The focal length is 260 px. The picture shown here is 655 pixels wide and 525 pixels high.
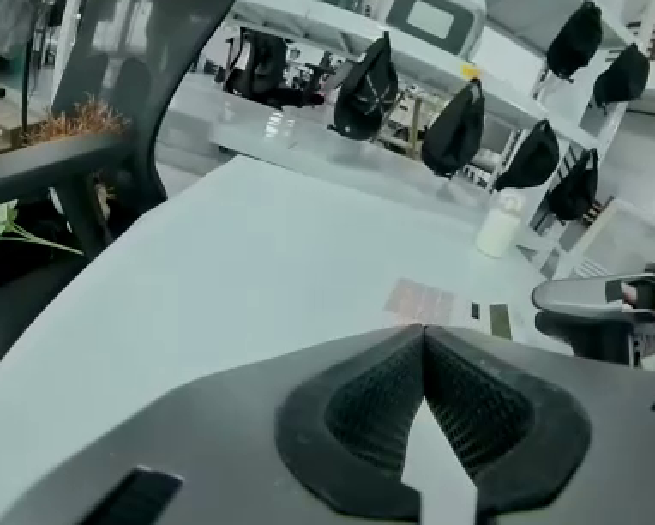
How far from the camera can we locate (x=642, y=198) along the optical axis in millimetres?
1829

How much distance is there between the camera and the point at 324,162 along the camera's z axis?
27.58 inches

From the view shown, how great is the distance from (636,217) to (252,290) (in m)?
1.145

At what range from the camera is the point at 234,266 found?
28.3 cm

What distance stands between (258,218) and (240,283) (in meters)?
0.127

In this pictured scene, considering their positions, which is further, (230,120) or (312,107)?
(312,107)

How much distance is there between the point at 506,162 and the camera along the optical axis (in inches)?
42.01

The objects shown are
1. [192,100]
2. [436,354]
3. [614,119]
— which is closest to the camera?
[436,354]

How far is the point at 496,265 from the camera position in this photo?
408mm

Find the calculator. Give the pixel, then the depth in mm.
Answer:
(443,302), 303 mm

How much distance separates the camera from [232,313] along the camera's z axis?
0.777ft

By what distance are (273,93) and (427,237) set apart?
1338mm

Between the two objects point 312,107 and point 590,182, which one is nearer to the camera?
point 590,182

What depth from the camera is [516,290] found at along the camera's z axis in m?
0.351

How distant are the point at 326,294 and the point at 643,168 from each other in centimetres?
482.5

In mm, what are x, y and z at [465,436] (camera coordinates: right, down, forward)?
(47, 71, 85)

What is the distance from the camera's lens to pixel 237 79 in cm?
130.3

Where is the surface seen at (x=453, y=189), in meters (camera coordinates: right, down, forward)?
(0.493, -0.283, 0.914)
